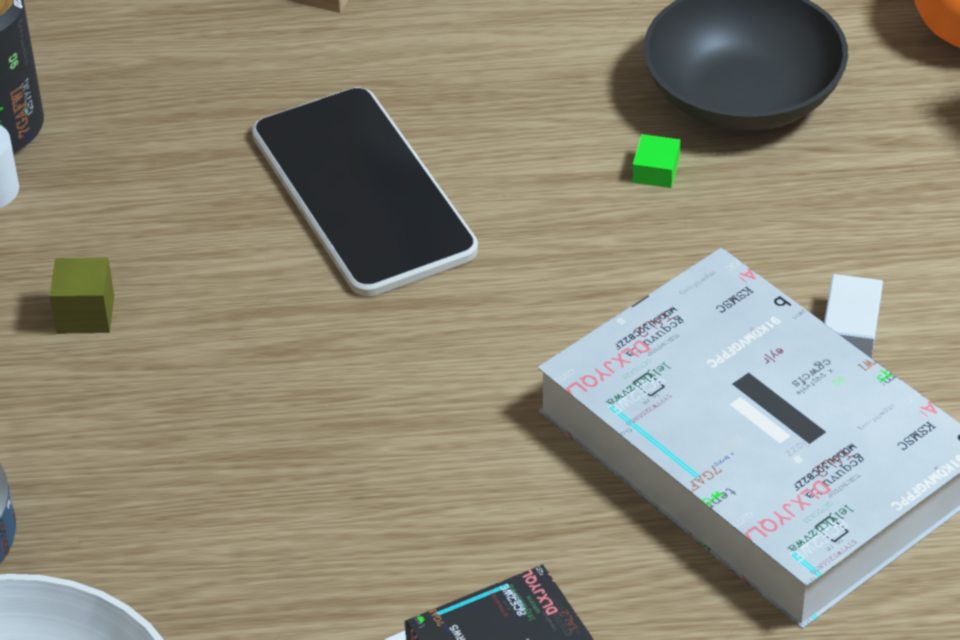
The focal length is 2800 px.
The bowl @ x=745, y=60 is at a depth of 1.6 metres.
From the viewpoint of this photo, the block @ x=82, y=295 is 1.4 metres away.
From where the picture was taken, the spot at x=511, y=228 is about 1.5 metres away.
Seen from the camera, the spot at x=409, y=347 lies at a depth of 1.4 metres.
